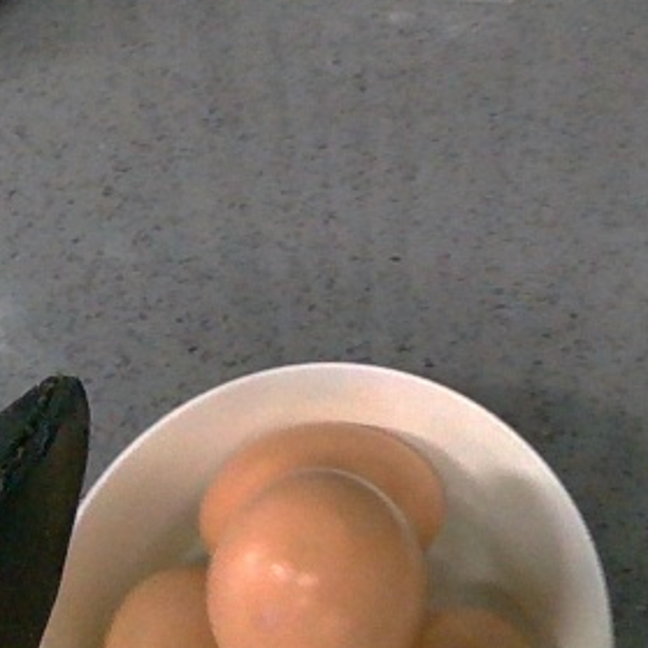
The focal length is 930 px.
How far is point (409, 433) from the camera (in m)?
0.229
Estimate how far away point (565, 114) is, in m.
0.370
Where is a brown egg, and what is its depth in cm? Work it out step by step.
Location: (319, 563)
Edges: (220, 647), (413, 537)
Apparent span = √((413 - 220)² + (647 - 537)²) = 222 px
Real span ≈ 4.1 cm
Depth = focal length · real span / apparent span = 930 · 4.1 / 222 = 17.2 cm
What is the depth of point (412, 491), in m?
0.217
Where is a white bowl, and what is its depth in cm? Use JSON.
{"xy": [516, 544], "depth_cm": 21.8}
